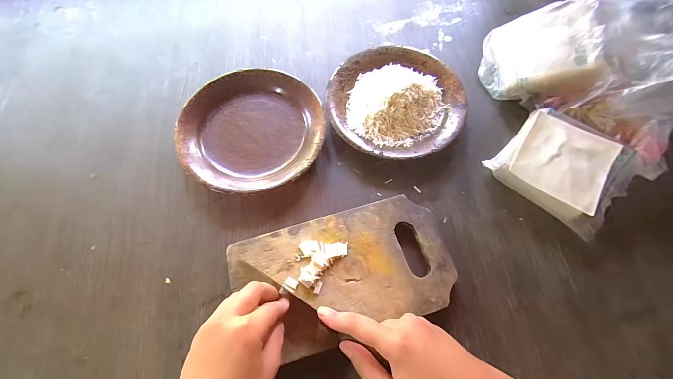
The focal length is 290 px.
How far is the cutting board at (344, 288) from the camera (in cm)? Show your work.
Opposite edges: (230, 290), (433, 222)
True size ≈ 23.2 cm
Apparent size = √((433 − 230)² + (290 − 222)²) = 214 px
Depth = focal length × true size / apparent size = 290 × 23.2 / 214 = 31.4 cm
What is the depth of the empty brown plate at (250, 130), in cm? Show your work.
Opposite edges: (174, 130), (326, 130)
True size ≈ 20.4 cm
Apparent size = 326 − 174 = 152 px
Depth = focal length × true size / apparent size = 290 × 20.4 / 152 = 38.9 cm
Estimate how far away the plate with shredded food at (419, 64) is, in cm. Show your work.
Opposite edges: (325, 102), (467, 102)
True size ≈ 19.5 cm
Apparent size = 467 − 325 = 142 px
Depth = focal length × true size / apparent size = 290 × 19.5 / 142 = 39.8 cm
